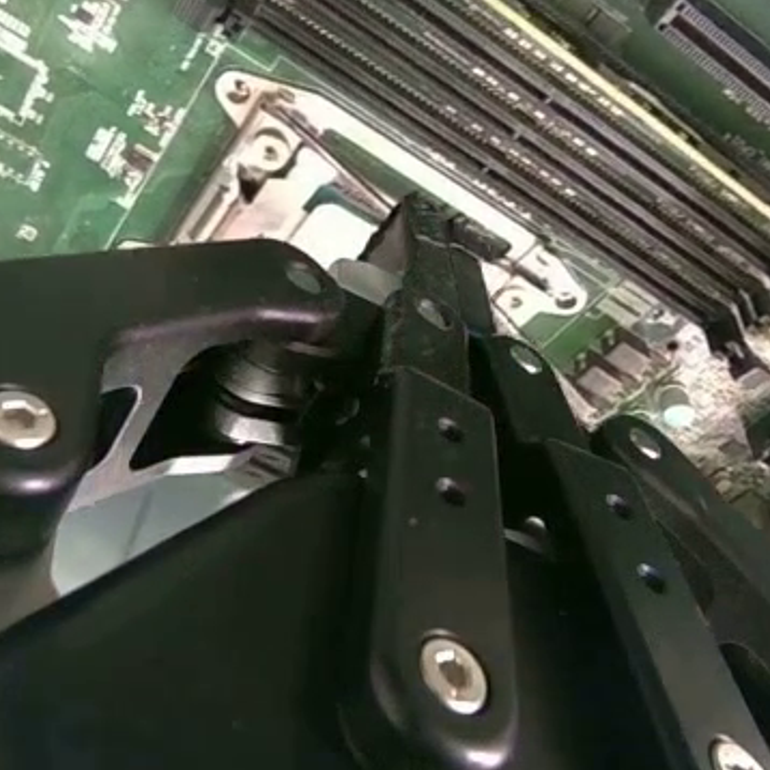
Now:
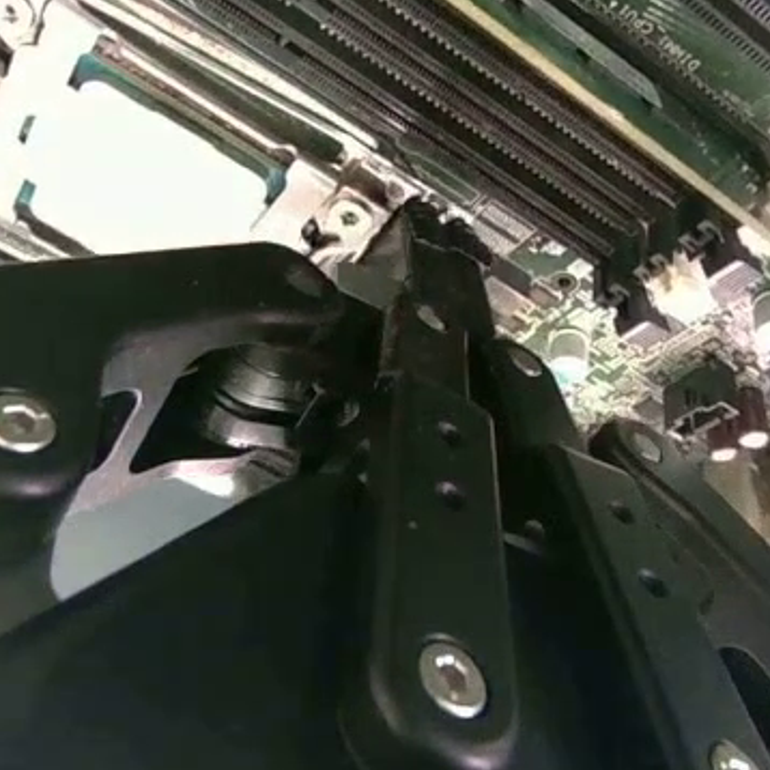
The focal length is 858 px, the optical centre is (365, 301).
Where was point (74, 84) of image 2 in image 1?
[308, 208]
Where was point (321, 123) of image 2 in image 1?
[497, 229]
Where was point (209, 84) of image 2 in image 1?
hidden
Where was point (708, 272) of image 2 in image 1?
out of view
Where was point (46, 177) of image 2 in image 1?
hidden
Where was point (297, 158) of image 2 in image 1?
[478, 256]
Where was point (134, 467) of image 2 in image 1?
on the gripper
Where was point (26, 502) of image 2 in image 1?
on the gripper
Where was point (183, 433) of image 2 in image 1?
on the gripper
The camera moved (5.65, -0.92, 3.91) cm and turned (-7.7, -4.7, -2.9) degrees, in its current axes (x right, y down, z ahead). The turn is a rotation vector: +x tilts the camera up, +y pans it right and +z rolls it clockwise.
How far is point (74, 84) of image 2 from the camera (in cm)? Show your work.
In image 1: (308, 208)
Lens distortion: small
Corrected for the turn = (308, 208) rotated by (7.7, 4.7, 2.9) degrees = (386, 88)
Disparity in x = 386 - 74 = 312 px
Pixels from centre = 386 - 365 = 21 px
Depth = (focal length × move right - pixels from centre × move ahead) / disparity = (858 × 5.65 - 21 × 3.91) / 312 = (4847.7 - 82.11) / 312 = 4765.59 / 312 = 15.3 cm
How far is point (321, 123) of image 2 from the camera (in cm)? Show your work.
In image 1: (497, 229)
Lens distortion: small
Corrected for the turn = (497, 229) rotated by (7.7, 4.7, 2.9) degrees = (580, 118)
Disparity in x = 580 - 321 = 259 px
Pixels from centre = 580 - 365 = 215 px
Depth = (focal length × move right - pixels from centre × move ahead) / disparity = (858 × 5.65 - 215 × 3.91) / 259 = (4847.7 - 840.65) / 259 = 4007.05 / 259 = 15.5 cm
